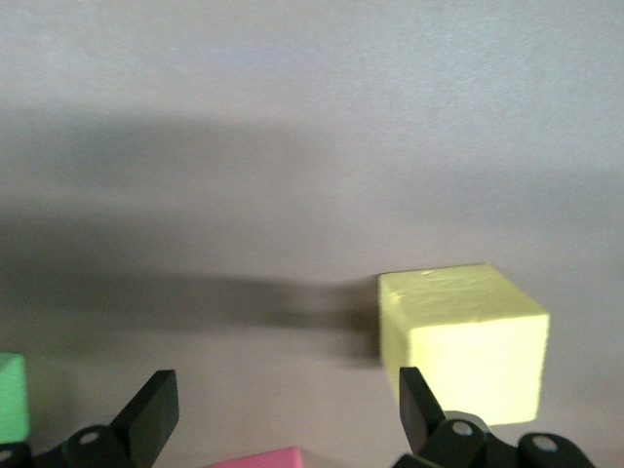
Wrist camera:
Operator: Is the yellow-green block located at [460, 324] closer to the left or right edge of the photo?
Robot: right
Operator: To pass between the yellow-green block located at [460, 324] and the green block located at [18, 397] without going around either, which side of the yellow-green block located at [460, 324] should the fingers skim past, left or right?
Robot: left
Operator: Using screen coordinates where y increases downward, is the dy needed to move a cursor from the green block located at [18, 397] to the yellow-green block located at [460, 324] negative or positive?
Robot: negative
Operator: Would the left arm have the shorter reach to the green block located at [18, 397], if arms stood at the photo's left and right edges?
Robot: yes
Operator: Calling sorted(objects, key=lambda o: o.y) on pixel coordinates with y pointing down, which is first, the yellow-green block located at [460, 324] or the green block located at [18, 397]?
Robot: the yellow-green block
